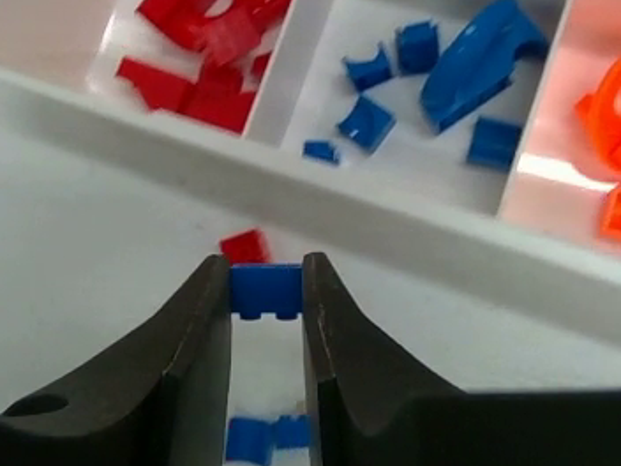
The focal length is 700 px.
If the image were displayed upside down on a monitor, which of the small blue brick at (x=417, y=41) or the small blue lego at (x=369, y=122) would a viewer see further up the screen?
the small blue lego

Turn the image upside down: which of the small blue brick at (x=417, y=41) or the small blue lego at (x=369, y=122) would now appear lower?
the small blue brick

